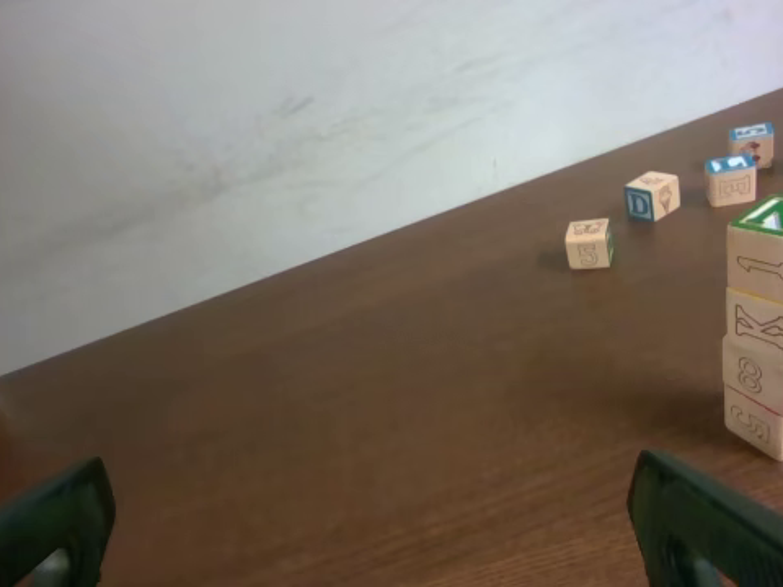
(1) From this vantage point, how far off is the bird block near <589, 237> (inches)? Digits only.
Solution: 16.2
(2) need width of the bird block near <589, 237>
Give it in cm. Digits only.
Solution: 3.3
